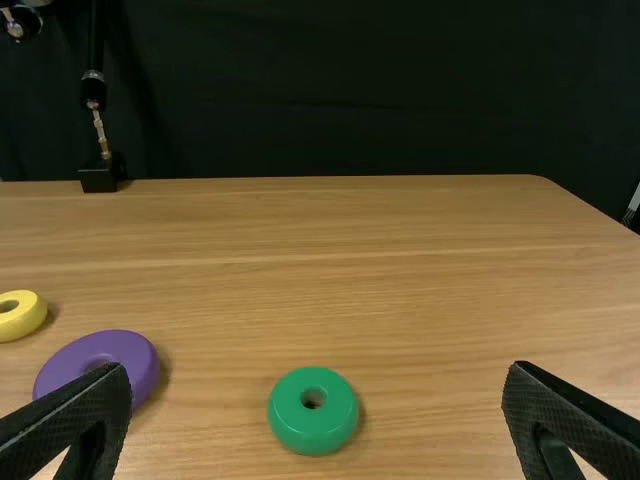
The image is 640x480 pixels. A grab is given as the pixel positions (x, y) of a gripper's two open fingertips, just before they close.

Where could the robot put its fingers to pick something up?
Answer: [[253, 413], [372, 418]]

